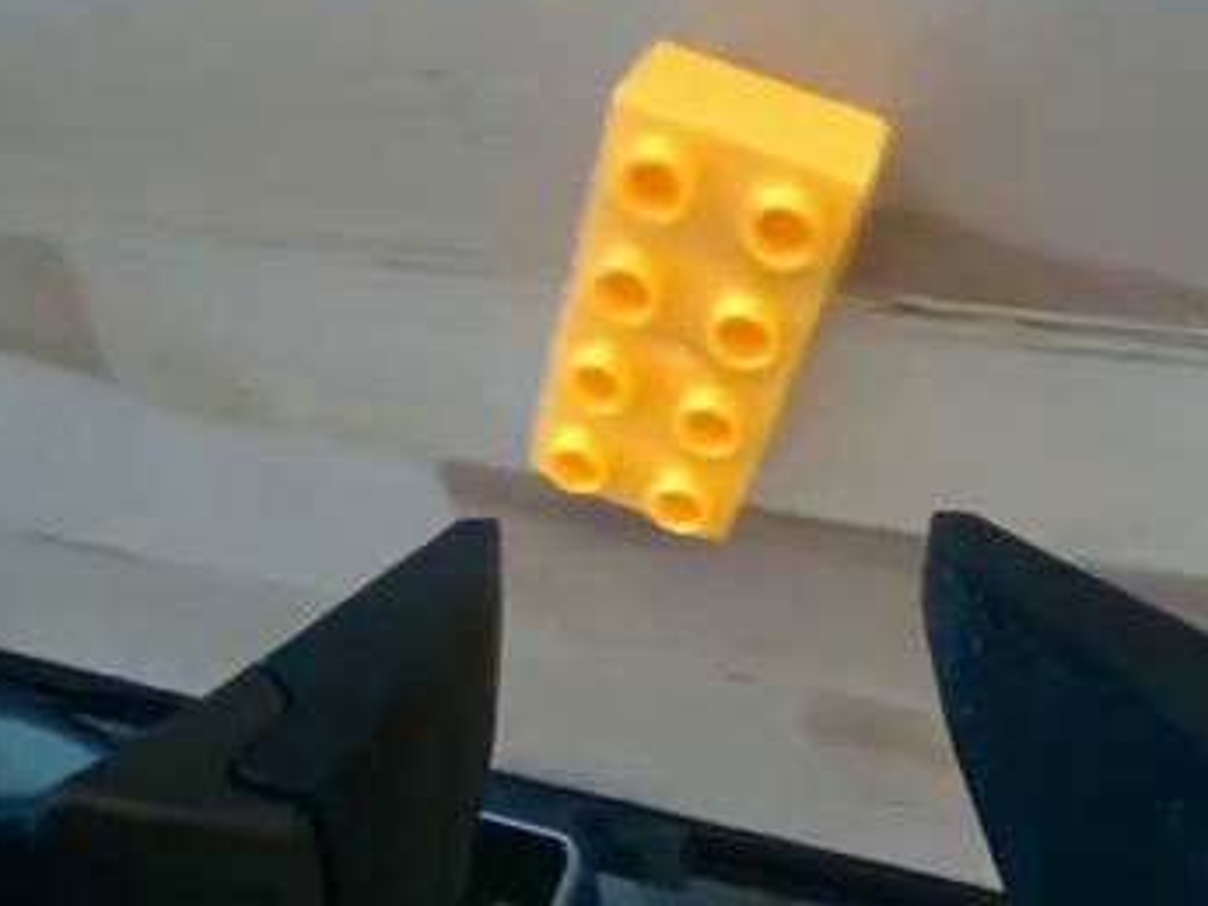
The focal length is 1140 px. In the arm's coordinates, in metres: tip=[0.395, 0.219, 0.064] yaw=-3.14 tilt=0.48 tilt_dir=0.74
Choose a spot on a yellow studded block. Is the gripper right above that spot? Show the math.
Yellow studded block: pixel (740, 159)
Spot straight below the gripper: (831, 305)
Gap right in the picture: about -0.013 m
Gap up in the picture: about 0.016 m
Picture right, in the arm's axes = (cos(yaw), sin(yaw)) = (cos(-3.14), sin(-3.14)) = (-1.000, -0.002)
Picture up, in the arm's axes = (-sin(yaw), cos(yaw)) = (0.002, -1.000)
Move = gap right * picture right + gap up * picture up = -0.013 * (-1.000, -0.002) + 0.016 * (0.002, -1.000) = (0.013, -0.016) m
Target = tip + move = (0.395, 0.219) + (0.013, -0.016) = (0.408, 0.203) m
Length of the move = sqrt(0.013^2 + (-0.016)^2) = 0.021 m
Lined up (within 0.02 m)? 0.021 >= 0.02, so no
